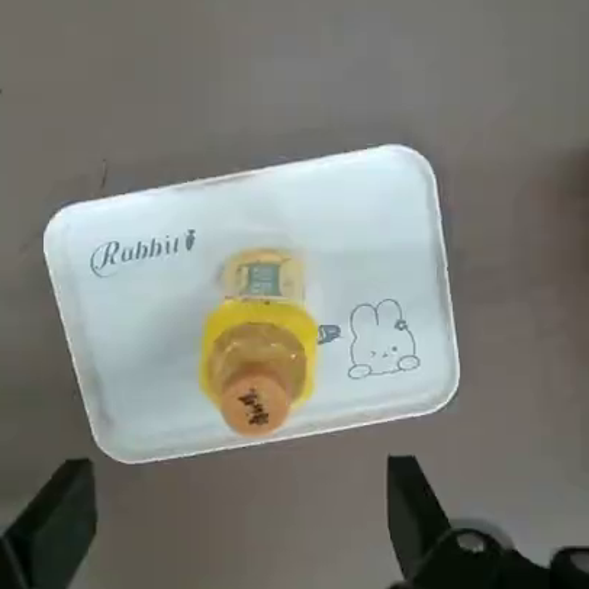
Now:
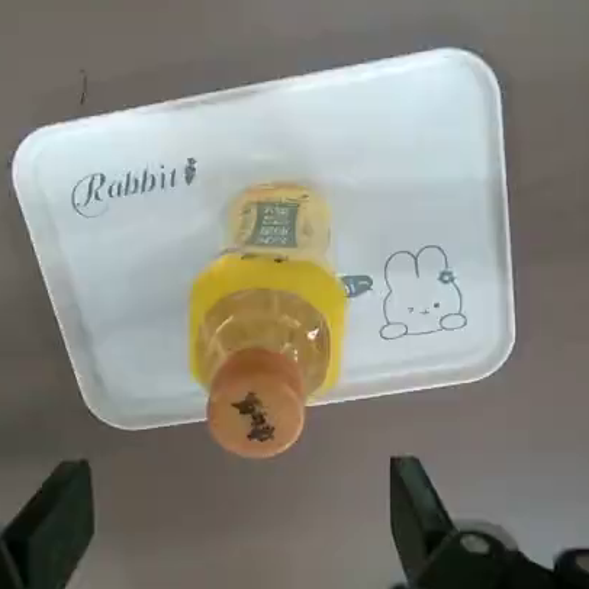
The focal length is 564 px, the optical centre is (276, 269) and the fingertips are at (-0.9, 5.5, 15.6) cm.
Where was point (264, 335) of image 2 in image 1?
[258, 354]
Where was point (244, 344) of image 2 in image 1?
[244, 360]
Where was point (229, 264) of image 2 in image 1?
[229, 306]
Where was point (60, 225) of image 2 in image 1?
[80, 284]
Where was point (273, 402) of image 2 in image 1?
[267, 396]
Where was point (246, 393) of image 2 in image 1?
[248, 390]
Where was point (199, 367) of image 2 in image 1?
[209, 383]
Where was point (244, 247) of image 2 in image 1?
[239, 295]
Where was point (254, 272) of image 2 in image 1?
[249, 311]
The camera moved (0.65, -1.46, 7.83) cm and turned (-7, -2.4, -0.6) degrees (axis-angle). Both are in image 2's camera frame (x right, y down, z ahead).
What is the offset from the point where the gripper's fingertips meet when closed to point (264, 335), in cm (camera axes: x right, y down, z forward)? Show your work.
Same point in image 1: (258, 354)
Lens distortion: small
Without the rotation = (258, 354) rotated by (7, 2.4, 0.6) degrees = (281, 284)
Disparity in y = 284 - 335 = -51 px
Pixels from centre = 284 - 269 = 15 px
Depth = (focal length · move down - pixels from centre · move ahead) / disparity = (564 · (-1.46) - 15 · 7.83) / (-51) = (-823.44 - 117.45) / (-51) = -940.89 / (-51) = 18.4 cm
Right of the camera = (x - centre x) · depth / focal length = (264 - 276) · 18.4 / 564 = -0.4 cm
Down from the camera = (y - centre y) · depth / focal length = (335 - 269) · 18.4 / 564 = 2.2 cm
From the fingertips = (right, down, depth) - fingertips = (-0.4, 2.2, 18.4) - (-0.9, 5.5, 15.6) = (0.5, -3.3, 2.8) cm
Between the fingers? no
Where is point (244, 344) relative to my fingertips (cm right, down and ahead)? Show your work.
Same point in image 1: (244, 360)
Lens distortion: small
Without the rotation = (244, 360) rotated by (7, 2.4, 0.6) degrees = (267, 290)
Disparity in y = 290 - 344 = -54 px
Pixels from centre = 290 - 269 = 21 px
Depth = (focal length · move down - pixels from centre · move ahead) / disparity = (564 · (-1.46) - 21 · 7.83) / (-54) = (-823.44 - 164.43) / (-54) = -987.87 / (-54) = 18.3 cm
Right of the camera = (x - centre x) · depth / focal length = (244 - 276) · 18.3 / 564 = -1.0 cm
Down from the camera = (y - centre y) · depth / focal length = (344 - 269) · 18.3 / 564 = 2.4 cm
From the fingertips = (right, down, depth) - fingertips = (-1.0, 2.4, 18.3) - (-0.9, 5.5, 15.6) = (-0.1, -3.1, 2.7) cm
Between the fingers? no
